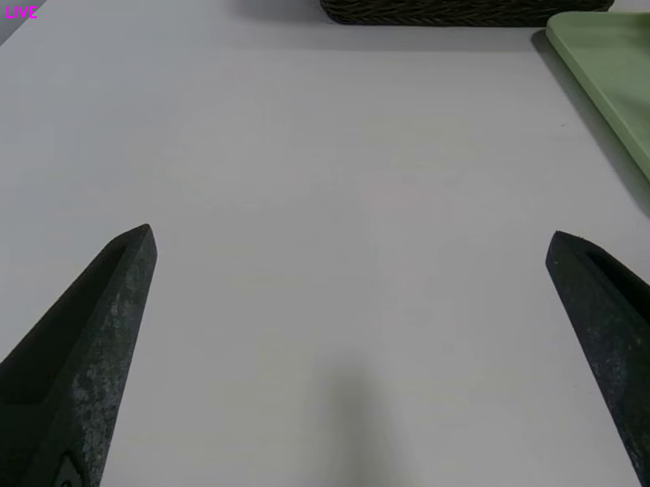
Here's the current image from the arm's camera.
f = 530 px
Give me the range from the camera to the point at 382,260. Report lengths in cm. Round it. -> 25 cm.
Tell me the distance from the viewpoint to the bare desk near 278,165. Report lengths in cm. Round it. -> 30 cm.
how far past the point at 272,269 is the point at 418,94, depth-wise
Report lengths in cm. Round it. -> 12 cm.
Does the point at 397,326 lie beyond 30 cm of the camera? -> No.
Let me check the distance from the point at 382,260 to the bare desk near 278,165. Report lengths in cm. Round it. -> 9 cm.
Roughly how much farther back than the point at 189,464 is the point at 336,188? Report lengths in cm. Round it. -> 11 cm.
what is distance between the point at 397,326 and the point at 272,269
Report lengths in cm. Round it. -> 6 cm.
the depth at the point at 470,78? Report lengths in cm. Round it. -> 38 cm.
